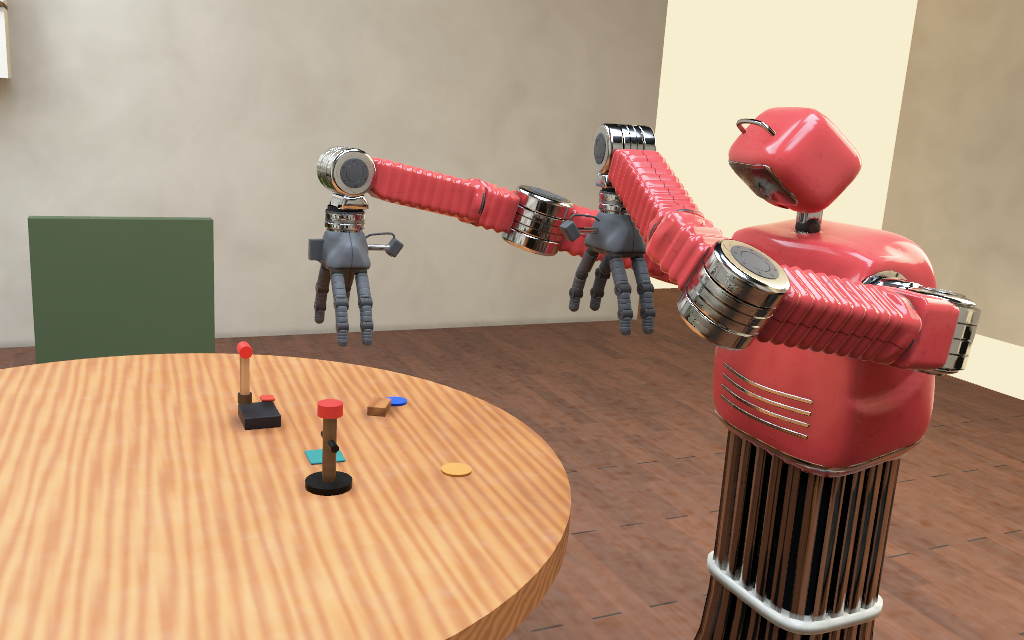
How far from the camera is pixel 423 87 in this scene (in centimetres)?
499.5

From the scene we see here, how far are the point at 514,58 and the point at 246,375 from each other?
404.2cm

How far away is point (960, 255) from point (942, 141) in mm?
838

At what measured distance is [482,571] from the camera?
3.567 ft

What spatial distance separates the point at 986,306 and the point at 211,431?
19.685ft

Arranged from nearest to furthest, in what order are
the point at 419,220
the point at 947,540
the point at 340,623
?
the point at 340,623 < the point at 947,540 < the point at 419,220

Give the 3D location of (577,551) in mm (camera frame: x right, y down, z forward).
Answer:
(200, 707, 2716)

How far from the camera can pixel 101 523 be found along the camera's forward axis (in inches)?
45.06

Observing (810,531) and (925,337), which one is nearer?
(925,337)

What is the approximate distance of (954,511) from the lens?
3.194m

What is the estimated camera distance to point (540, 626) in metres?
2.304

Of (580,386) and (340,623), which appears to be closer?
(340,623)

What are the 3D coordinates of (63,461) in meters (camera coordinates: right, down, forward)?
(-0.669, 0.211, 1.326)

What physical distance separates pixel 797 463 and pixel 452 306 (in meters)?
4.112

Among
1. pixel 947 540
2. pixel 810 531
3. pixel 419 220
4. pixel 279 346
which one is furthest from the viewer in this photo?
pixel 419 220

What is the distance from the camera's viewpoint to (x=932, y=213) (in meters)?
6.503

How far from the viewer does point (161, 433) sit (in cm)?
145.9

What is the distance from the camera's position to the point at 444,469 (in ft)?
4.521

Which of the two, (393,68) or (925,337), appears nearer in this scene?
(925,337)

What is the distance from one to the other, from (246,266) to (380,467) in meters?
3.687

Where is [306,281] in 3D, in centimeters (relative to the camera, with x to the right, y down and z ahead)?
(-114.9, -21.5, 497.2)

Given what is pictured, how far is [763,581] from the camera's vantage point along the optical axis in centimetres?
145.3

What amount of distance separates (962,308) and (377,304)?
4.269 metres
